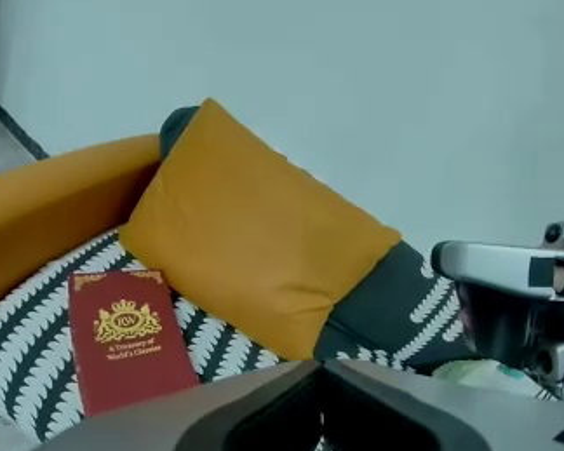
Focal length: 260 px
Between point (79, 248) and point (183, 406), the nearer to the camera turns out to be point (183, 406).
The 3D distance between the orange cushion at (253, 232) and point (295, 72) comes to 13.6 inches.
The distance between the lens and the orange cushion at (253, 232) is 19.2 inches.
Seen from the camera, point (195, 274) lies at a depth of 19.1 inches.
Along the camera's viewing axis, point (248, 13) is 18.8 inches out.
